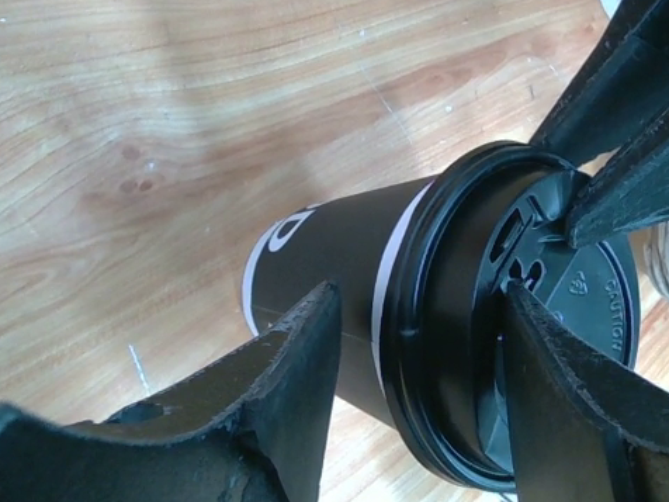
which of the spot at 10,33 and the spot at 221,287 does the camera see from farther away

the spot at 221,287

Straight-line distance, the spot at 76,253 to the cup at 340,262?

88 mm

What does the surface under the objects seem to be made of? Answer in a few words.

Wood or wood-look material

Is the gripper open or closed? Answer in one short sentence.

The gripper's fingers are open, spread around the lid.

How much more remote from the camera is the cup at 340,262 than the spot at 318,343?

49 mm

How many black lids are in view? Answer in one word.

One

